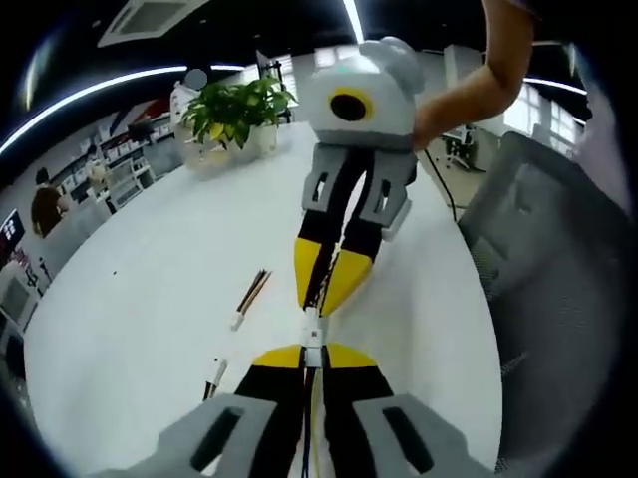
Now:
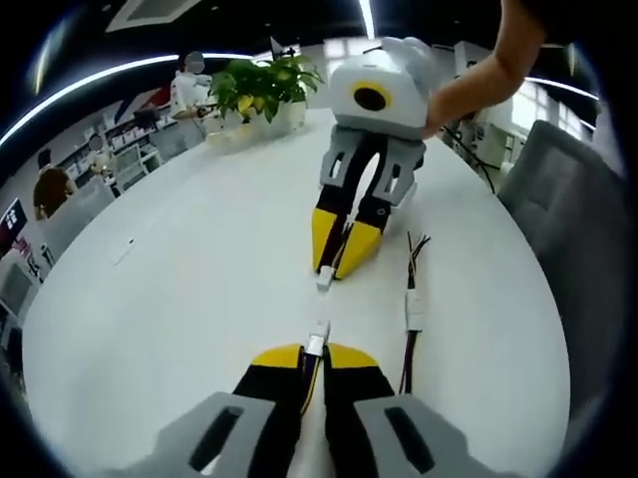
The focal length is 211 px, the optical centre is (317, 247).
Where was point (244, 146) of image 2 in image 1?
[223, 171]
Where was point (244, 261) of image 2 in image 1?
[190, 300]
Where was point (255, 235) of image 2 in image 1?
[201, 277]
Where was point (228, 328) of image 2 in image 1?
[173, 353]
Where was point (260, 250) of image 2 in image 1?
[202, 291]
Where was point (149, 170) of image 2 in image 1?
[142, 186]
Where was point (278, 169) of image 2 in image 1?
[238, 204]
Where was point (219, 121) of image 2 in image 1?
[198, 146]
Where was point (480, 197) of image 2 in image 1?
[432, 226]
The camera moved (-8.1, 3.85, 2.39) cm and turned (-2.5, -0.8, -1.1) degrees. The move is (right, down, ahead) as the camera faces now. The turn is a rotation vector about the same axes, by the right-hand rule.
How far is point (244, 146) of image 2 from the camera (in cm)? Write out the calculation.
In image 1: (223, 171)
Lens distortion: too large to triangulate
Depth ≈ 60.7 cm
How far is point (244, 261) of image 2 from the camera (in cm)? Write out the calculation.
In image 1: (190, 300)
Lens distortion: too large to triangulate
Depth ≈ 19.6 cm
